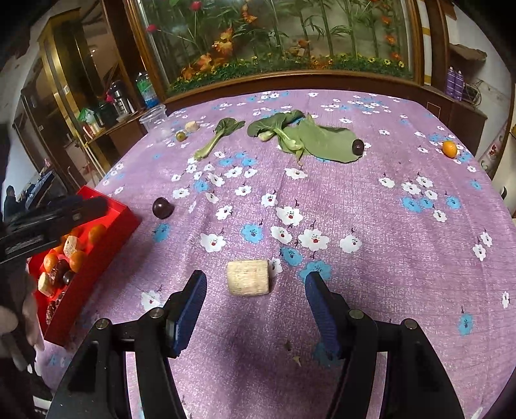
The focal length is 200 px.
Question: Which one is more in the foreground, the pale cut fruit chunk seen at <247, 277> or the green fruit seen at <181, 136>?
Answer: the pale cut fruit chunk

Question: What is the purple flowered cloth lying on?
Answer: A table

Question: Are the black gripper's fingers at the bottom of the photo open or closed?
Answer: Open

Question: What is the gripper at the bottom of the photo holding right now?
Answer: Nothing

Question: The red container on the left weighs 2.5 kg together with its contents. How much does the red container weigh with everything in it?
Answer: It weighs 2.5 kg with its contents.

